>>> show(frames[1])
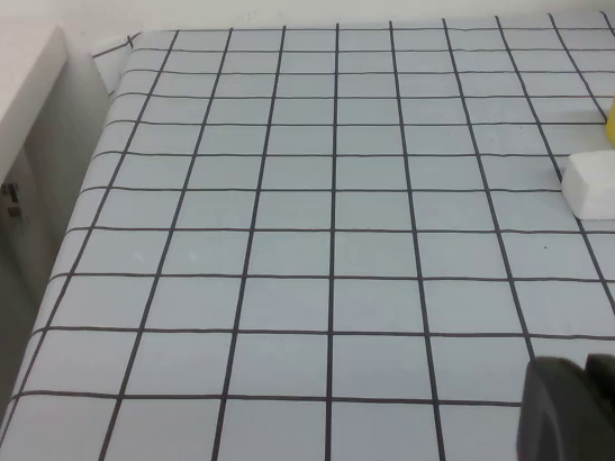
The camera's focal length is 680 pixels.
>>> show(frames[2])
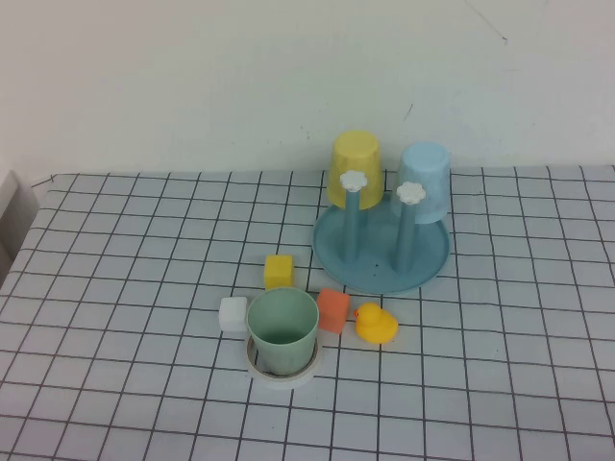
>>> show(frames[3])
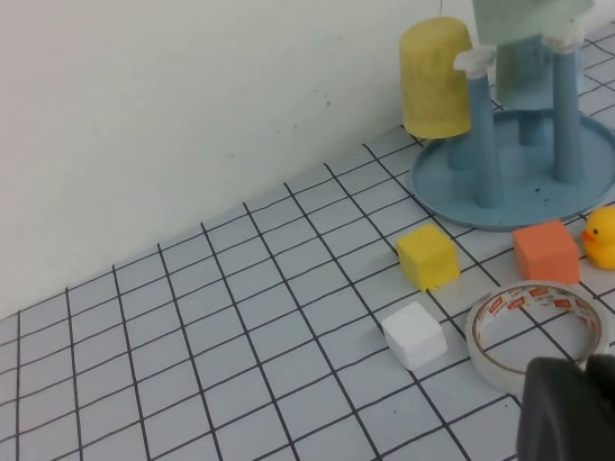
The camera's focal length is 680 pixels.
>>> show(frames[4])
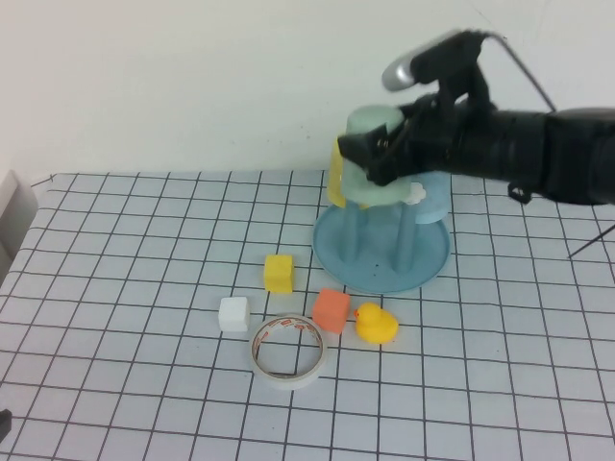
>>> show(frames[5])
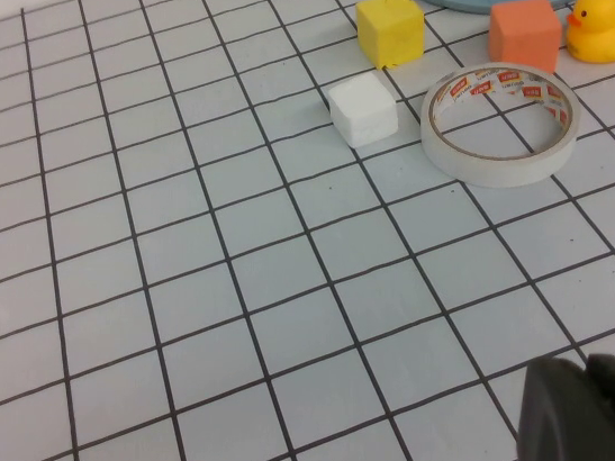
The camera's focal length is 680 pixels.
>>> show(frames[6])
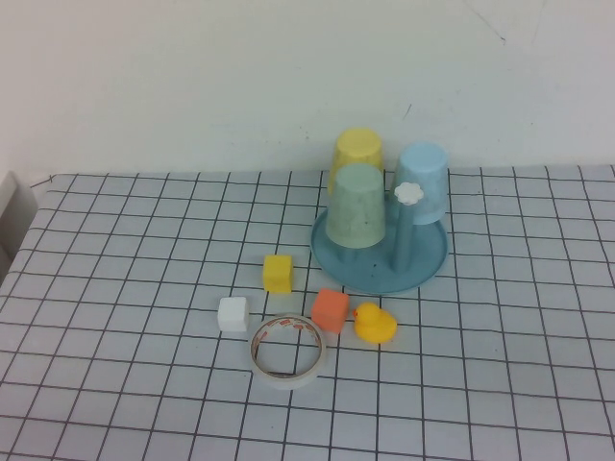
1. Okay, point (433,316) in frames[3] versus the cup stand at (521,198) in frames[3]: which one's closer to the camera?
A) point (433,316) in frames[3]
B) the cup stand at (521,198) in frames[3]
A) point (433,316) in frames[3]
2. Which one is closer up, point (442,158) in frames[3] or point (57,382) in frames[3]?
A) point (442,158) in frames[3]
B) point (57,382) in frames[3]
B) point (57,382) in frames[3]
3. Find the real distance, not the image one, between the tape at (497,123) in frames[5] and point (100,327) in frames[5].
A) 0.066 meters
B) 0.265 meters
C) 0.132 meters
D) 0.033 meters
B) 0.265 meters
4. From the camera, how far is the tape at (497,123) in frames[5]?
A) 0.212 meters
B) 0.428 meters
B) 0.428 meters
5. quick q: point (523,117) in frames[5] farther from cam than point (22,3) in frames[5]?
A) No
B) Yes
A) No
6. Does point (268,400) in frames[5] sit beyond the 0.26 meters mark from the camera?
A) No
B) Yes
B) Yes
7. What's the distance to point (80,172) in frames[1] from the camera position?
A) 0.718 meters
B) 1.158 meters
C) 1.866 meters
A) 0.718 meters
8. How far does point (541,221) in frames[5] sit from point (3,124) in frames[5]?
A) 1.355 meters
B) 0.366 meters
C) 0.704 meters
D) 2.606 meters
B) 0.366 meters
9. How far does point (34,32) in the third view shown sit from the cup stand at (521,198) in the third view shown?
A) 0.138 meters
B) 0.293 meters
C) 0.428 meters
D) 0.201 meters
C) 0.428 meters
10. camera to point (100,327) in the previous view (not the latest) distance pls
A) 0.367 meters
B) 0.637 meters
A) 0.367 meters
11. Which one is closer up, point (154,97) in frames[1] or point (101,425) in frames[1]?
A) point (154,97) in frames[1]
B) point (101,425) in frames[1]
B) point (101,425) in frames[1]
